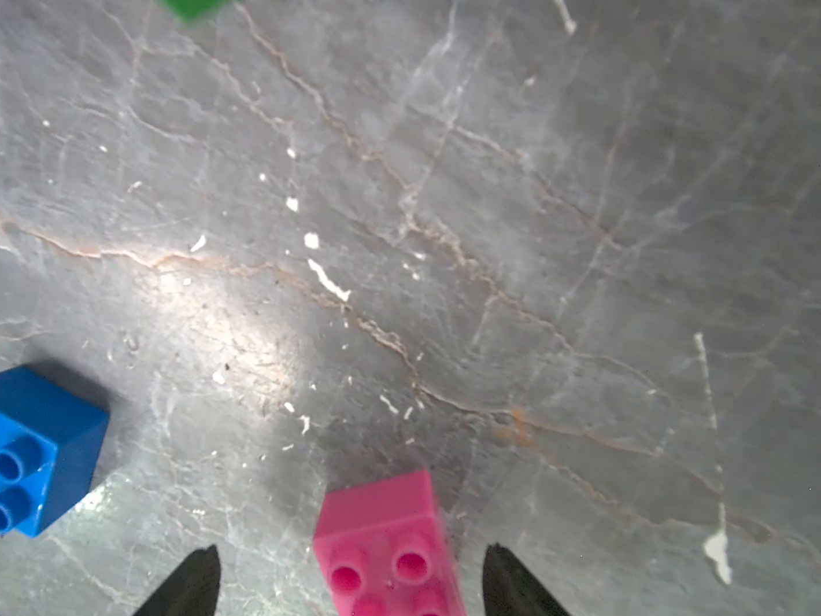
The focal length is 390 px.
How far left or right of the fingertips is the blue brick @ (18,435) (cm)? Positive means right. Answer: -9
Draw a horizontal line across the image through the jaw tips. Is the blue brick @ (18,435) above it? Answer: yes
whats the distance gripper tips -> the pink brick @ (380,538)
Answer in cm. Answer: 1
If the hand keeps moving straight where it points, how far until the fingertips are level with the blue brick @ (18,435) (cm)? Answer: 2
